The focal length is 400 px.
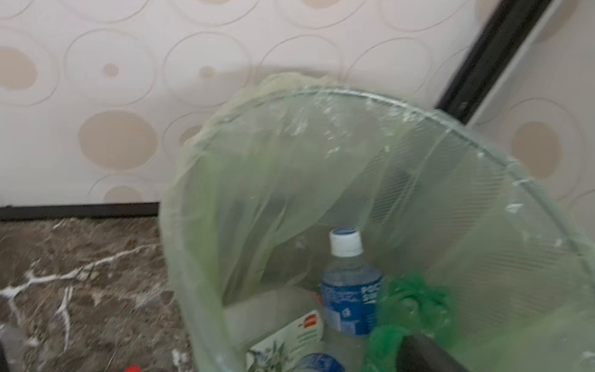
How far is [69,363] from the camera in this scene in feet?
1.394

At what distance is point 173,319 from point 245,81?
11.10 inches

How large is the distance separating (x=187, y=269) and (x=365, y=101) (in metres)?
0.209

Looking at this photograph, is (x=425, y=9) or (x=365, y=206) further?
(x=425, y=9)

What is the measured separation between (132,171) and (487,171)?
422 millimetres

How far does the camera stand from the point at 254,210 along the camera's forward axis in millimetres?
394

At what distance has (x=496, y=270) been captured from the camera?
35.2cm

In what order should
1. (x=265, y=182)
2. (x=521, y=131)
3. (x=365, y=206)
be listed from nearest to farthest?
1. (x=265, y=182)
2. (x=365, y=206)
3. (x=521, y=131)

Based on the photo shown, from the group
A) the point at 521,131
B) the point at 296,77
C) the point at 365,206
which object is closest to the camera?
the point at 296,77

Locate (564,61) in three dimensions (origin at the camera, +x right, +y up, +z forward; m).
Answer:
(0.253, 0.120, 0.458)

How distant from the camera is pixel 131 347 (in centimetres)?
45.5

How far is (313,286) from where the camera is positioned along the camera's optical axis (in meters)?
0.495

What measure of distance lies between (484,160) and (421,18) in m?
0.195

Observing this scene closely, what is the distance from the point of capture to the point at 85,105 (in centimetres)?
44.1

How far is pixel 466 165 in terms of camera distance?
36.1 centimetres

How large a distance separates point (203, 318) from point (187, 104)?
12.76 inches

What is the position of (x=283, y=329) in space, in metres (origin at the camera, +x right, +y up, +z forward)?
(-0.020, -0.131, 0.428)

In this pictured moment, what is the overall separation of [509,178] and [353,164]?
4.44 inches

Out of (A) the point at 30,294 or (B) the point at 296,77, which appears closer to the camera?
(B) the point at 296,77

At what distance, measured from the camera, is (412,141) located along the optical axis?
374 millimetres

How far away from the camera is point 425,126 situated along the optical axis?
0.364 m

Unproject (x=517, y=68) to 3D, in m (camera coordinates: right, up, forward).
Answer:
(0.236, 0.127, 0.506)

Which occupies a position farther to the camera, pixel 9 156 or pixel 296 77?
pixel 9 156
